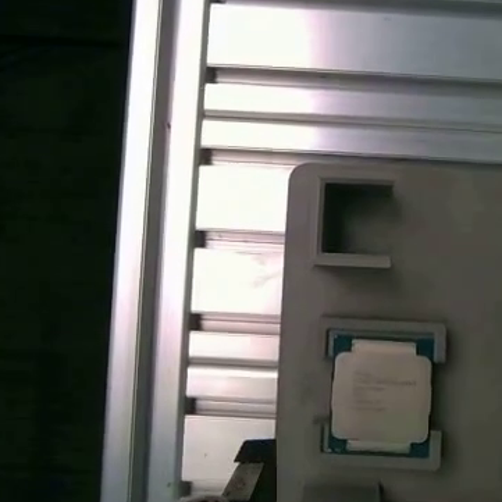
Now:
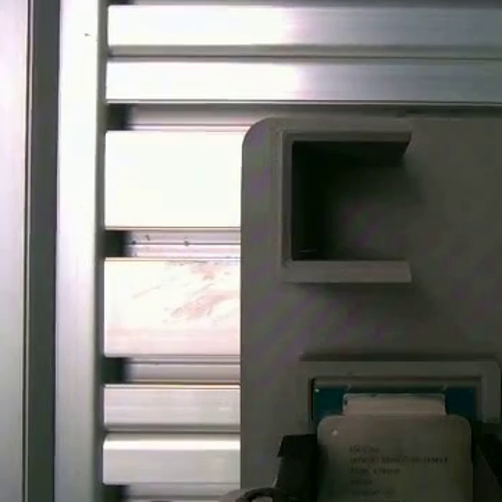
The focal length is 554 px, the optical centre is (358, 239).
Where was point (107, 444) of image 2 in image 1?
[190, 370]
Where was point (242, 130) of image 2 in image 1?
[289, 168]
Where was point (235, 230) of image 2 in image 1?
[280, 234]
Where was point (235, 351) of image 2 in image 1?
[277, 311]
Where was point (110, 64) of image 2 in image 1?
[204, 122]
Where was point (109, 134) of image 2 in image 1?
[201, 167]
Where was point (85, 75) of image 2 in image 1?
[188, 128]
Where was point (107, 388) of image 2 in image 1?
[192, 333]
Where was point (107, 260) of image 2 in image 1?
[196, 250]
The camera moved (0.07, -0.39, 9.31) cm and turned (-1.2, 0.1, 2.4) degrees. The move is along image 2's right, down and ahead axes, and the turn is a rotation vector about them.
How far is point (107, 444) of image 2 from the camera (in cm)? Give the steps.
Match in image 1: (190, 370)
Lens distortion: small
Corrected for the turn = (190, 370) rotated by (1.2, -0.1, -2.4) degrees = (195, 365)
Shift in x = 195 - 107 = 88 px
Pixels from centre = 195 - 358 = -163 px
Depth = (focal length * move right - pixels from centre * move ahead) / shift = (554 * 0.07 - (-163) * 9.31) / 88 = (38.78 - (-1517.53)) / 88 = 1556.31 / 88 = 17.7 cm
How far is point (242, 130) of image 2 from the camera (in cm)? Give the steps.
Match in image 1: (289, 168)
Lens distortion: small
Corrected for the turn = (289, 168) rotated by (1.2, -0.1, -2.4) degrees = (285, 159)
Shift in x = 285 - 242 = 43 px
Pixels from centre = 285 - 358 = -73 px
Depth = (focal length * move right - pixels from centre * move ahead) / shift = (554 * 0.07 - (-73) * 9.31) / 43 = (38.78 - (-679.63)) / 43 = 718.41 / 43 = 16.7 cm
